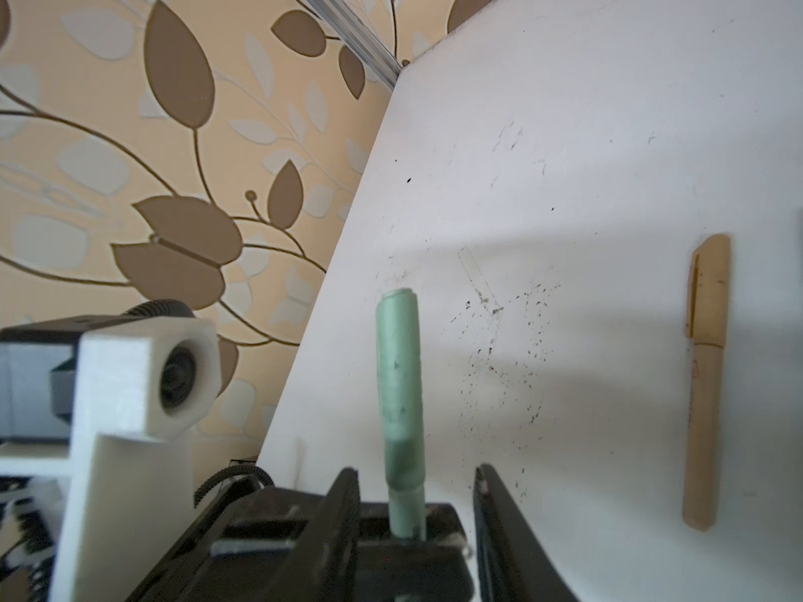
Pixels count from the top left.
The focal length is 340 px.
What is the remaining forward travel for the fingers to reach the tan pen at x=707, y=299?
Around 3.8 in to go.

How far laterally do the gripper fingers have to travel to be aligned with the tan pen?
My estimate is 6.1 in right.

